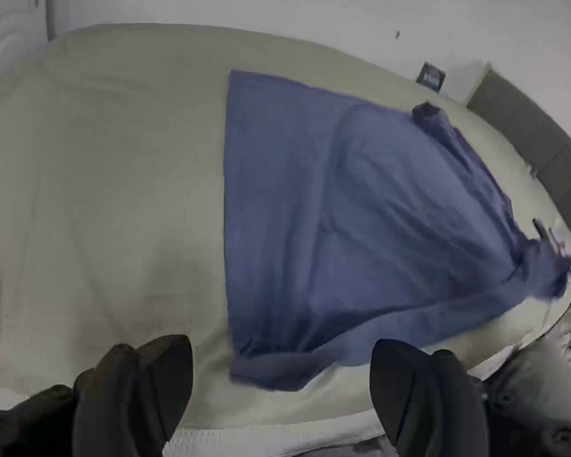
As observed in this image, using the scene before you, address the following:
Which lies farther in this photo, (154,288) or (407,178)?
(407,178)

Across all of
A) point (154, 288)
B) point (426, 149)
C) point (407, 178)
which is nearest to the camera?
point (154, 288)

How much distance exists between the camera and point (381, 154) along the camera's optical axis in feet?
1.210

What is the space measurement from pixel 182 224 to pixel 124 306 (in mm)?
87

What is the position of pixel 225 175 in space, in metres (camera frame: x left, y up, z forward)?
(0.064, 0.056, 0.259)

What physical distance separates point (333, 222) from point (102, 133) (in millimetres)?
304

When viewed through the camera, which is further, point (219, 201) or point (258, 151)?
point (258, 151)

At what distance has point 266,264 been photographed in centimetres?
21.4

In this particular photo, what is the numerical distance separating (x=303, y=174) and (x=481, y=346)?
0.326 metres

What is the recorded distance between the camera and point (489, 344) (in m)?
0.247

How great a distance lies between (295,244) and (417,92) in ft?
3.234

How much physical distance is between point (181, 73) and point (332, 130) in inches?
11.81

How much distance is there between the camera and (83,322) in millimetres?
138

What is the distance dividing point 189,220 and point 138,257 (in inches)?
2.24

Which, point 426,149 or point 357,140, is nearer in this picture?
point 357,140

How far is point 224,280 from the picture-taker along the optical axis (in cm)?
19.5

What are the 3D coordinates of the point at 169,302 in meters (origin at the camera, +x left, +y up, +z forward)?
(0.087, -0.055, 0.171)

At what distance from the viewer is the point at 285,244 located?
0.230 meters

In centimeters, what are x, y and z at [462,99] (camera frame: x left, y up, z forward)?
(-107.5, 79.1, 115.8)

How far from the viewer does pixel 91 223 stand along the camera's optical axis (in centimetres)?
18.4

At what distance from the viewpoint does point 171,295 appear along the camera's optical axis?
6.85 inches

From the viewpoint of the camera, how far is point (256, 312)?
0.619ft

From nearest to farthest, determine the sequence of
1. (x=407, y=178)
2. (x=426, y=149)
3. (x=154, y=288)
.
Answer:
(x=154, y=288) → (x=407, y=178) → (x=426, y=149)
